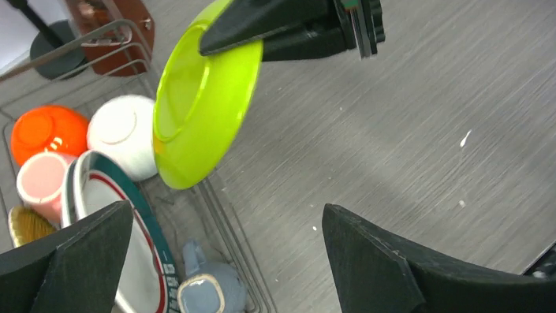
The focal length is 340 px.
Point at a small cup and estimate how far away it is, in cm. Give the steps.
Pixel: (40, 178)
Edge pixels: (35, 210), (50, 152)
Apparent span = sqrt((50 - 35)^2 + (210 - 152)^2) = 60 px
Actual span ≈ 6.2 cm
Depth = focal length * actual span / apparent span = 340 * 6.2 / 60 = 35.1 cm
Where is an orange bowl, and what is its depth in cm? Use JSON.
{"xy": [49, 130], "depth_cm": 42.6}
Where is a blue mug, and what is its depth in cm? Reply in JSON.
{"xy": [211, 292], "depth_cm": 31.5}
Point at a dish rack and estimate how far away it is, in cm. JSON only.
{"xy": [195, 214], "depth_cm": 45.7}
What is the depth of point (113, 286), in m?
0.127
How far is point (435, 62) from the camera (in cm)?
48.6
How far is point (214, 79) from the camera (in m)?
0.208
